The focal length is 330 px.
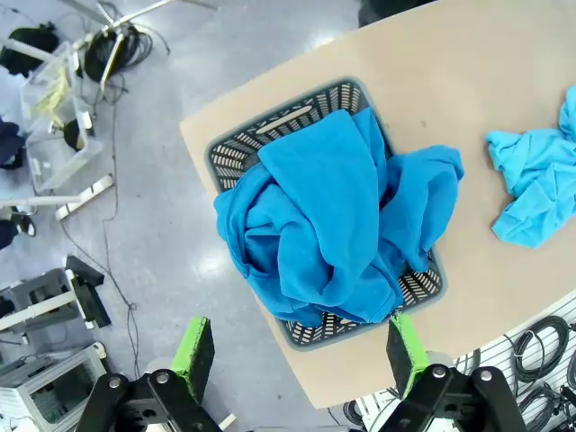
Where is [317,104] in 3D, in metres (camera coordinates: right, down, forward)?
(0.039, -0.150, 0.420)

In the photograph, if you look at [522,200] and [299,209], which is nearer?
[299,209]

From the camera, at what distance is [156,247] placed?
1.539 metres

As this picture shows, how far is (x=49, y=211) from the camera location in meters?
1.683

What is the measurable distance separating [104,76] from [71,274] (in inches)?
45.15

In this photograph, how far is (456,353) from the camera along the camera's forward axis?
0.497 meters

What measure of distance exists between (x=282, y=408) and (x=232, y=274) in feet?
2.509

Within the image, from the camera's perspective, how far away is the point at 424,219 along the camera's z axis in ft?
1.149

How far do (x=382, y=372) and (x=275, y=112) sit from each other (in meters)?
0.465

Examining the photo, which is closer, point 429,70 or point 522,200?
point 522,200

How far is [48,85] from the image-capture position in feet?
5.281

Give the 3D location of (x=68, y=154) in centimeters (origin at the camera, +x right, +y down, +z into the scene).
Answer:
(-129.6, -36.8, 160.8)

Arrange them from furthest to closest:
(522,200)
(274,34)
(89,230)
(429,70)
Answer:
1. (89,230)
2. (274,34)
3. (429,70)
4. (522,200)

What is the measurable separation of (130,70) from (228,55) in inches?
22.36

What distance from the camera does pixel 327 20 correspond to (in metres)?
1.288

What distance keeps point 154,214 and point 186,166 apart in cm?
29.5

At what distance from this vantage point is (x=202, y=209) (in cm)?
147.3

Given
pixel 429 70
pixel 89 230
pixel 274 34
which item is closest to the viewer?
pixel 429 70

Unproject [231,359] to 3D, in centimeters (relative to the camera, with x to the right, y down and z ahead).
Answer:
(-28.2, 71.6, 152.1)

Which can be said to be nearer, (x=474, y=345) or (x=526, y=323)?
(x=474, y=345)

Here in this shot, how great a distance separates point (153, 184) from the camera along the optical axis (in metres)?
1.510

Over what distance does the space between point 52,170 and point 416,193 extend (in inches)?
82.01

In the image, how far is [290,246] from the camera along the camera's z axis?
290mm
